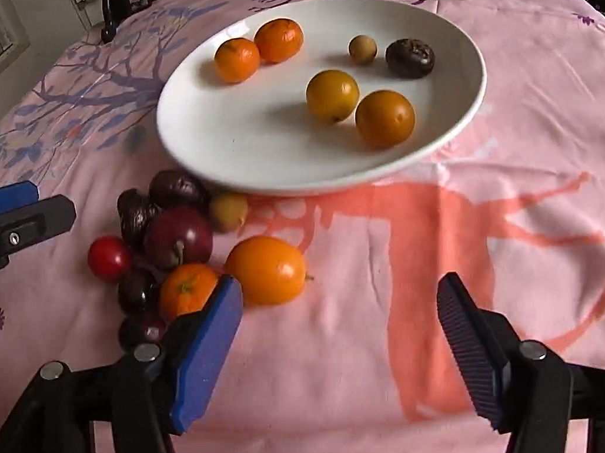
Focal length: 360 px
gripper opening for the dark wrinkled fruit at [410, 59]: 4 centimetres
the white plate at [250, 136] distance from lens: 26 centimetres
